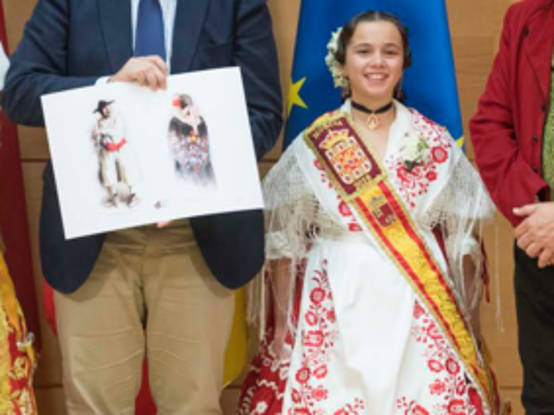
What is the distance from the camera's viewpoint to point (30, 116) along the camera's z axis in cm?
301

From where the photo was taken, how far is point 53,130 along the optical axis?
2.85m

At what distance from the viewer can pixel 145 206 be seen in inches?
112

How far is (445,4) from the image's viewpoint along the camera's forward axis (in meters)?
3.68

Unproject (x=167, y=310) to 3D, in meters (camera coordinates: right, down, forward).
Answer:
(-0.22, 0.21, 3.07)

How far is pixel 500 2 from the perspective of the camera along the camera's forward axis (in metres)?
3.95

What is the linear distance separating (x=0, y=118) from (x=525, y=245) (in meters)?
1.20

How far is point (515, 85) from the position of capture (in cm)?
317

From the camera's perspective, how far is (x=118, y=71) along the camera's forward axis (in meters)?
2.99

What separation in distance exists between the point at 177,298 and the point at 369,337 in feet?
1.33

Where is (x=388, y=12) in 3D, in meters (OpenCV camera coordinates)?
(0.25, -0.44, 3.44)

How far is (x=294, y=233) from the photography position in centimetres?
329

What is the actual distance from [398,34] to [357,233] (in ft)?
1.42

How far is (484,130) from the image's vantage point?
10.5 feet

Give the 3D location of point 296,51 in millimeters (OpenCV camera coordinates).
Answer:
(44, -360, 3534)

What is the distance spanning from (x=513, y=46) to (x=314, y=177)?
0.49m

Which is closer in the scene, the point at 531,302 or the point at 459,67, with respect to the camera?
the point at 531,302

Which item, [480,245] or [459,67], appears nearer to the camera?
[480,245]

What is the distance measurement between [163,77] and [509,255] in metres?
1.45

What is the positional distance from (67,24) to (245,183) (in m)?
0.52

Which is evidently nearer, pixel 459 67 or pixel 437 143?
pixel 437 143
